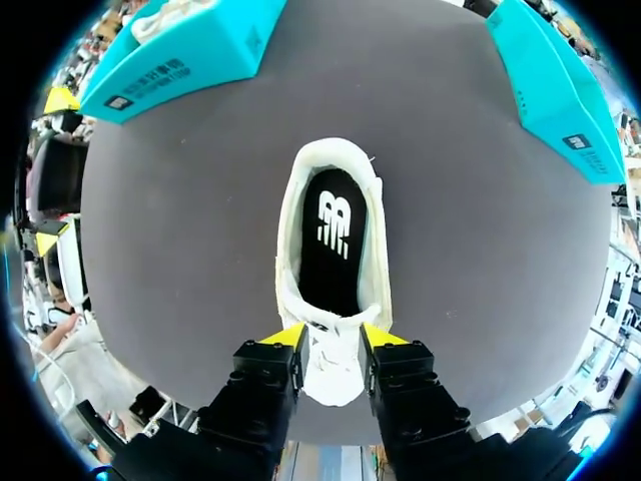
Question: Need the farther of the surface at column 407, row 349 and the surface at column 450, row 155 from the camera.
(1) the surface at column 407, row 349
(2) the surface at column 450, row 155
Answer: (2) the surface at column 450, row 155

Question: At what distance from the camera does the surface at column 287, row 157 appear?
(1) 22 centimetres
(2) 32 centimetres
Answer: (1) 22 centimetres

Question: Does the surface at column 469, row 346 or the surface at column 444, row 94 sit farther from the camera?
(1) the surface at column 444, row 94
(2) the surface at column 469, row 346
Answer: (2) the surface at column 469, row 346

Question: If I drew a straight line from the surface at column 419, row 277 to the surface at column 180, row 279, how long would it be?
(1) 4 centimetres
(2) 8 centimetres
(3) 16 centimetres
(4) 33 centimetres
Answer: (4) 33 centimetres

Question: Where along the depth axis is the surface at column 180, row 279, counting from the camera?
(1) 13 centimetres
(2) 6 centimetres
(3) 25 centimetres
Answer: (3) 25 centimetres

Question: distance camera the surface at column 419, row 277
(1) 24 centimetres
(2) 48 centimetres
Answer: (1) 24 centimetres

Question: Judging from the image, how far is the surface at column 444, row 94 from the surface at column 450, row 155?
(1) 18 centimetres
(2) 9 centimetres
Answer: (2) 9 centimetres

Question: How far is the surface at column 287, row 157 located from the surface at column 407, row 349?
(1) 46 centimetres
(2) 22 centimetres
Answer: (2) 22 centimetres

